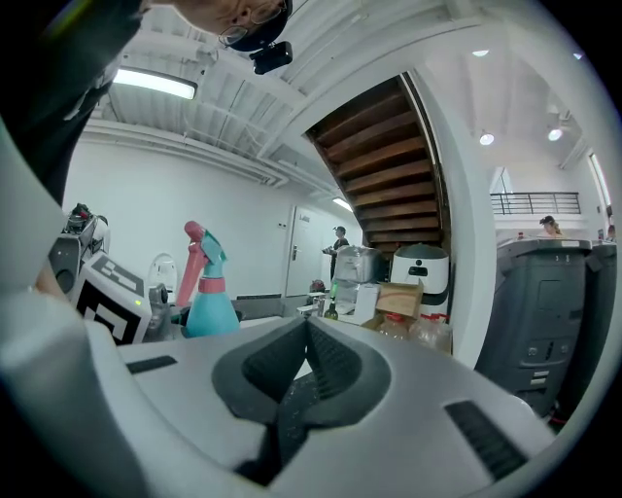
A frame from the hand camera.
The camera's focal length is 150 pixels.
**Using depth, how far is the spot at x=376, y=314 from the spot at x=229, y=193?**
around 270 cm

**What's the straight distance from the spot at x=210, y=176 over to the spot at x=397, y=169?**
around 277 cm

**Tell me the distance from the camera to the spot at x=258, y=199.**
around 260 cm

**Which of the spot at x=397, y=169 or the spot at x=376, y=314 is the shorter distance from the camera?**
the spot at x=376, y=314

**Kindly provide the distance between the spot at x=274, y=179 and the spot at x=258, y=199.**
around 49 cm

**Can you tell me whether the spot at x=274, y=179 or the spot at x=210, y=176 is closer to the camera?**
the spot at x=210, y=176

